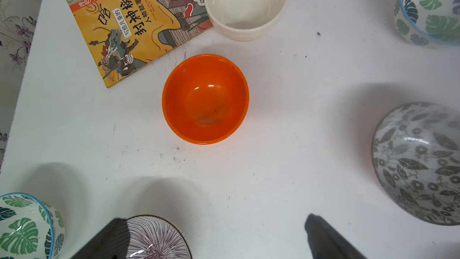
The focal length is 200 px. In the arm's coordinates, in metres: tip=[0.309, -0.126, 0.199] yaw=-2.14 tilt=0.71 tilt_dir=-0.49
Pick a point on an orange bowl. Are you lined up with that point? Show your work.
Orange bowl: at (206, 92)
Going straight down, the gripper lands at: (227, 185)
Offset right in the image ≈ -0.029 m
Offset up in the image ≈ 0.119 m
Image right, in the arm's axes = (cos(yaw), sin(yaw)) = (cos(-2.14), sin(-2.14)) = (-0.539, -0.842)
Image up, in the arm's axes = (-sin(yaw), cos(yaw)) = (0.842, -0.539)
Move = offset right · image right + offset up · image up = -0.029 · (-0.539, -0.842) + 0.119 · (0.842, -0.539) = (0.116, -0.040) m
Target = tip + move = (0.309, -0.126) + (0.116, -0.040) = (0.425, -0.166) m
Length of the move = √(0.116² + (-0.040)²) = 0.123 m
Lined up (within 0.02 m)? 0.123 ≥ 0.02, so no
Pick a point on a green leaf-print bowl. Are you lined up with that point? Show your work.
Green leaf-print bowl: at (14, 237)
Going straight down, the gripper lands at: (227, 185)
Offset right in the image ≈ -0.301 m
Offset up in the image ≈ -0.066 m
Image right, in the arm's axes = (cos(yaw), sin(yaw)) = (cos(-2.14), sin(-2.14)) = (-0.539, -0.842)
Image up, in the arm's axes = (-sin(yaw), cos(yaw)) = (0.842, -0.539)
Move = offset right · image right + offset up · image up = -0.301 · (-0.539, -0.842) + (-0.066) · (0.842, -0.539) = (0.107, 0.289) m
Target = tip + move = (0.309, -0.126) + (0.107, 0.289) = (0.416, 0.163) m
Length of the move = √(0.107² + 0.289²) = 0.308 m
Lined up (within 0.02 m)? 0.308 ≥ 0.02, so no
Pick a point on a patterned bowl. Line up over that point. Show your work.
Patterned bowl: at (454, 1)
Going straight down, the gripper lands at: (227, 185)
Offset right in the image ≈ 0.321 m
Offset up in the image ≈ 0.231 m
Image right, in the arm's axes = (cos(yaw), sin(yaw)) = (cos(-2.14), sin(-2.14)) = (-0.539, -0.842)
Image up, in the arm's axes = (-sin(yaw), cos(yaw)) = (0.842, -0.539)
Move = offset right · image right + offset up · image up = 0.321 · (-0.539, -0.842) + 0.231 · (0.842, -0.539) = (0.021, -0.395) m
Target = tip + move = (0.309, -0.126) + (0.021, -0.395) = (0.330, -0.521) m
Length of the move = √(0.021² + (-0.395)²) = 0.396 m
Lined up already (within 0.02 m)? 0.396 ≥ 0.02, so no
